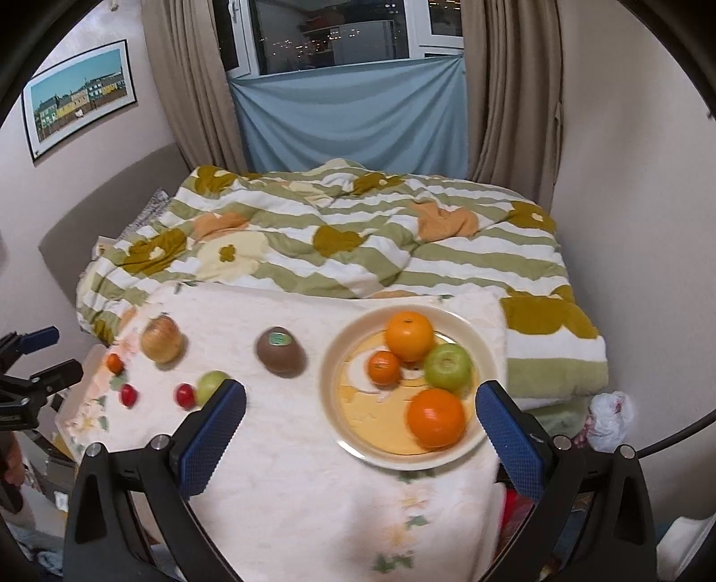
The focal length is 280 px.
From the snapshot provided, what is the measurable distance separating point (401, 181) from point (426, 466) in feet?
3.518

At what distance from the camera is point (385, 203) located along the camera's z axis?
958 millimetres

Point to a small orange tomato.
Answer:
[115,363]

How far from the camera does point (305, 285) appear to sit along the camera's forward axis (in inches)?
24.91

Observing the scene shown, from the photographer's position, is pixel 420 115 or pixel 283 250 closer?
pixel 283 250

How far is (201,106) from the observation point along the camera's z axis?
1048 millimetres

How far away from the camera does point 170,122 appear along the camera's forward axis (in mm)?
1116

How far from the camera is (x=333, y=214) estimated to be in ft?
3.186

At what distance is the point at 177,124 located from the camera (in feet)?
3.728

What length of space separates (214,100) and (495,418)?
5.644 feet

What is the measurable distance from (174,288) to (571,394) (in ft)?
2.646

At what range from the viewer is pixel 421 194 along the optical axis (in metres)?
0.951

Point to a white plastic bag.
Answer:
(608, 416)

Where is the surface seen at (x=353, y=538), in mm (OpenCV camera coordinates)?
(-5, 216, 188)

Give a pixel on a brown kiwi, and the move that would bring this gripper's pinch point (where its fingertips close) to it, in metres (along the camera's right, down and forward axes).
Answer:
(281, 352), offset (-0.090, 0.016, 0.177)

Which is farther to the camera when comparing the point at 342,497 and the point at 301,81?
the point at 301,81

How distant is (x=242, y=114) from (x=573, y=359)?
188.9 cm

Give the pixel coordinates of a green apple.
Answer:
[210, 384]

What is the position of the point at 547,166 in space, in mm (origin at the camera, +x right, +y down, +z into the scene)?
(844, -627, 898)

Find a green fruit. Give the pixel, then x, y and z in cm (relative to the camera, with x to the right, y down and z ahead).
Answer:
[447,365], at (8.7, 5.8, 25.4)

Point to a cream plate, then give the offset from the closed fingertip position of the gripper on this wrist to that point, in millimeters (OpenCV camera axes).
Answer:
(339,358), offset (-23, 24, 187)

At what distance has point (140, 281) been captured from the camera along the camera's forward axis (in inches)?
32.38

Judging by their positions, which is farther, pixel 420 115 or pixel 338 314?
pixel 420 115
